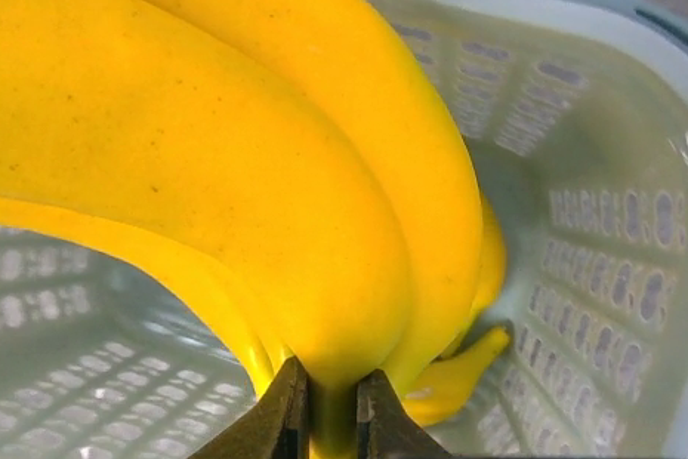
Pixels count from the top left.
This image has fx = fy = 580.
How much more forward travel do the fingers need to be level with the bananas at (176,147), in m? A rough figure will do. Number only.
0.01
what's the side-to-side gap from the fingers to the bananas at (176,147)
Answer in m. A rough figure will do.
left 0.03
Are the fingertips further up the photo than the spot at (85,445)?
yes
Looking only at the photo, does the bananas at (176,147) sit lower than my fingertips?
no
